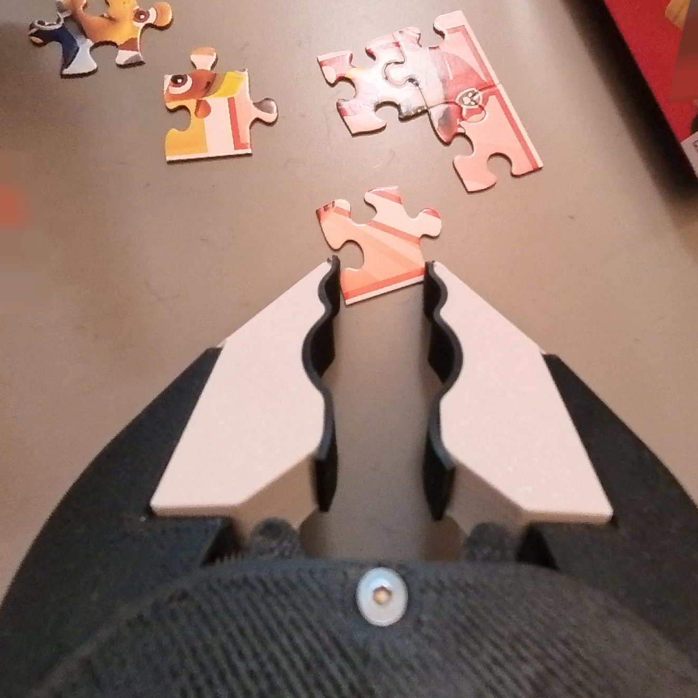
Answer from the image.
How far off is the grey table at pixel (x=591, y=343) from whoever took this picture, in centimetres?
15 centimetres
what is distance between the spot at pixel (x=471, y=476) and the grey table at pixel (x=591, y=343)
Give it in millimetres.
105 millimetres
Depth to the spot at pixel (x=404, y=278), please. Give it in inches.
6 inches
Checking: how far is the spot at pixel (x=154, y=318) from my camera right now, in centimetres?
16 centimetres
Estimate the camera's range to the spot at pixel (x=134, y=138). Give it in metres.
0.16 metres
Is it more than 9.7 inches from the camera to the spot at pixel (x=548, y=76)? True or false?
false
